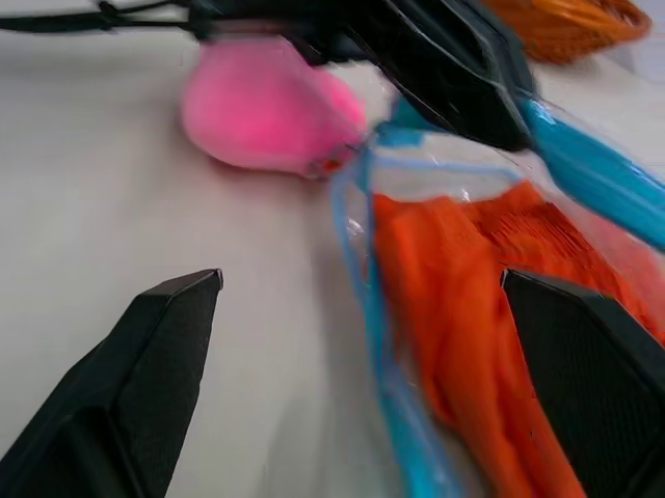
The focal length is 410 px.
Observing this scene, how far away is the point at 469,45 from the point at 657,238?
0.231 ft

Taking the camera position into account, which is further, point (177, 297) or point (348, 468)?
point (348, 468)

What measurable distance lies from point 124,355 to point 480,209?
0.181 metres

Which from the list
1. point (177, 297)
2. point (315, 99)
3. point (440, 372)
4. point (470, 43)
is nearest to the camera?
point (177, 297)

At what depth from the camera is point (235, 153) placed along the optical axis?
0.193 m

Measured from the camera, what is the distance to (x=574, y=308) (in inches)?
2.89

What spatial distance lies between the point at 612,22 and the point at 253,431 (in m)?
0.556

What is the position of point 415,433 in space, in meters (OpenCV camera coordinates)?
(0.030, 0.063, 0.138)

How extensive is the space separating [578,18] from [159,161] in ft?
1.514

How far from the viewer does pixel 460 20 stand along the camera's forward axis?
105mm

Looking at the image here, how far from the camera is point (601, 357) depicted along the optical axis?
6.6cm

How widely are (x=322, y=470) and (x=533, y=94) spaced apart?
0.407 ft

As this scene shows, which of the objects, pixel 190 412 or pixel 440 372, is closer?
pixel 190 412

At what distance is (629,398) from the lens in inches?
2.36

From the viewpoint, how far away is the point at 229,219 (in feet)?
0.622

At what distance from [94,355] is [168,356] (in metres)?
0.012

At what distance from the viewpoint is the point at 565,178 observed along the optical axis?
0.111 m

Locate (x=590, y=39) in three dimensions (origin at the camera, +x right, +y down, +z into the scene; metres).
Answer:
(0.302, -0.240, 0.464)

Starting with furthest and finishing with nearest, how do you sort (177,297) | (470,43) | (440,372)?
(440,372) > (470,43) > (177,297)

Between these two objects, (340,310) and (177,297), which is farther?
(340,310)

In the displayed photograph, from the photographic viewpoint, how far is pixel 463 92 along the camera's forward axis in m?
0.109

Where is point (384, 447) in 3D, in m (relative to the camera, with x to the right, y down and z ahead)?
(0.019, 0.066, 0.134)

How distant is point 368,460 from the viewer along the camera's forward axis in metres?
0.131
